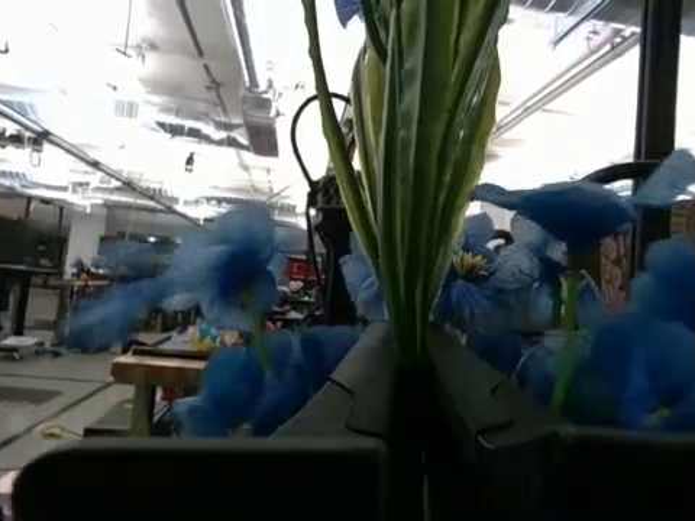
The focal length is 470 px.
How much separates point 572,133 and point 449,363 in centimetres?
491.9

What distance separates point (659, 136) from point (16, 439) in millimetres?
3786

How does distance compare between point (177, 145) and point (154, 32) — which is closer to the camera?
point (154, 32)

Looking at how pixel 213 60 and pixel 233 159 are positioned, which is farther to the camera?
pixel 233 159

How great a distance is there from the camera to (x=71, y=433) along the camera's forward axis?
10.624ft

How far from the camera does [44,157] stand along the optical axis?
5.248 metres

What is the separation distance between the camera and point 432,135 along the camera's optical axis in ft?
0.321

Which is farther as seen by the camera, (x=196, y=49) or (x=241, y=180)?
(x=241, y=180)

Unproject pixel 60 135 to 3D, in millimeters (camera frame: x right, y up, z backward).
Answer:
(-3176, 1384, -5252)

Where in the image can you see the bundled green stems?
[409, 259]

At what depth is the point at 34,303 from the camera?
16.868 ft

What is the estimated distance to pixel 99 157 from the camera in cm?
530.9

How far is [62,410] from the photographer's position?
364.1 centimetres

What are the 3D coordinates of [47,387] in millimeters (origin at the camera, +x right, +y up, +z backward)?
(-2626, -1110, -4136)

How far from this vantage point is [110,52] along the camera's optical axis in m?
4.399

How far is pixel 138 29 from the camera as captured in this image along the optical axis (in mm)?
4073

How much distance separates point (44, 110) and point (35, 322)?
229.7 centimetres

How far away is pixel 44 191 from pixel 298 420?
20.421 feet
